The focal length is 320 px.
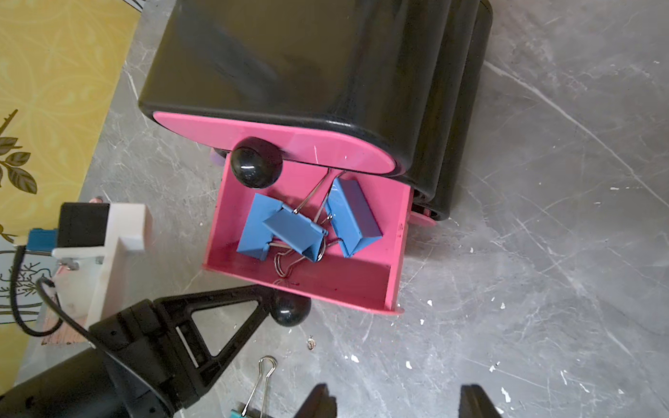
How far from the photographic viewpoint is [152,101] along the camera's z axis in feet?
0.748

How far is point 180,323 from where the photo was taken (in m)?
0.237

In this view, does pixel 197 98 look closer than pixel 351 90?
No

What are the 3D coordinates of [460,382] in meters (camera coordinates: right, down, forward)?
(0.110, 0.141, 0.262)

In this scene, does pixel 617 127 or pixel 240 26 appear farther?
pixel 617 127

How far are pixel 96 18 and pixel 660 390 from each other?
0.914 m

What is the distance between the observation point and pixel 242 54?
199 mm

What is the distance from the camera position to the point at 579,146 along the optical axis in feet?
0.845

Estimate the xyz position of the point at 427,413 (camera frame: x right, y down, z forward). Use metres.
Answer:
(0.083, 0.168, 0.270)

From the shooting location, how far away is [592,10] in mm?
279

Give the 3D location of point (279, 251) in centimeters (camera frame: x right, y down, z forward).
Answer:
(-4.5, 3.5, 29.9)

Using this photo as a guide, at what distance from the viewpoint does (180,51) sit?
226 mm

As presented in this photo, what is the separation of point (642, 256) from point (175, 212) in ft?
1.736

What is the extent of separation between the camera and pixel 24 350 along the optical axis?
61.6cm

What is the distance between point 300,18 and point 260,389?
0.330 meters

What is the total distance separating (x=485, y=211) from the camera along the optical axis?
0.935 feet

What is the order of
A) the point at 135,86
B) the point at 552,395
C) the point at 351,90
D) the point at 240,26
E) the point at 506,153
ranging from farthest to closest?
the point at 135,86, the point at 506,153, the point at 552,395, the point at 240,26, the point at 351,90

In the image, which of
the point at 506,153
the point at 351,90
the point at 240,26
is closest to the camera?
the point at 351,90

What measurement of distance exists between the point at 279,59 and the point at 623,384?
1.039ft

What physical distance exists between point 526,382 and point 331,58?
10.48 inches

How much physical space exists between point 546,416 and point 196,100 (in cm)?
32.4

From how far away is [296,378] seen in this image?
33.9 cm
